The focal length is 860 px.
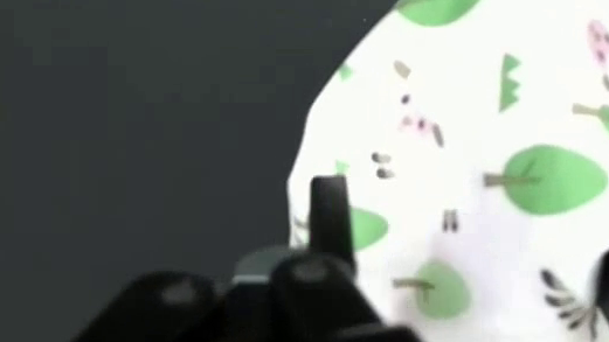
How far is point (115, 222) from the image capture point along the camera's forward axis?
0.509m

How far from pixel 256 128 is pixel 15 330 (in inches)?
7.90

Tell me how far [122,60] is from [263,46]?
82mm

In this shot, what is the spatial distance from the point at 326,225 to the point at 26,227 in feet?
1.348

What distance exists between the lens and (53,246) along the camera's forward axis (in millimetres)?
518

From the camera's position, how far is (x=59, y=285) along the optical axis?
0.523m

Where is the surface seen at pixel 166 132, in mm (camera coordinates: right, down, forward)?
(-79, -22, 491)

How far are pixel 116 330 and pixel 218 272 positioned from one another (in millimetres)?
399

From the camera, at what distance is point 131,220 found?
507mm

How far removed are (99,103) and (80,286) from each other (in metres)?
0.114

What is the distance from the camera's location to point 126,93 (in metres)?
0.489

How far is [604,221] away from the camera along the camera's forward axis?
0.150 m

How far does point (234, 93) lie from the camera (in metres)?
0.480

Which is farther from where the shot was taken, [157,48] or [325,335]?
[157,48]

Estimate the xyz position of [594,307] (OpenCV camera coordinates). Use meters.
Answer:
(0.053, 0.025, 0.158)

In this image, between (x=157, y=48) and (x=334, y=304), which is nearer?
(x=334, y=304)

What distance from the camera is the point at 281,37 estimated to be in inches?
18.45

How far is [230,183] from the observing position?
0.493 m

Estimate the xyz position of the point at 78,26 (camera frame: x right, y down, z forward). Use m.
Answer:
(-0.127, -0.082, 0.483)

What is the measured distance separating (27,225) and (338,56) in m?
0.214
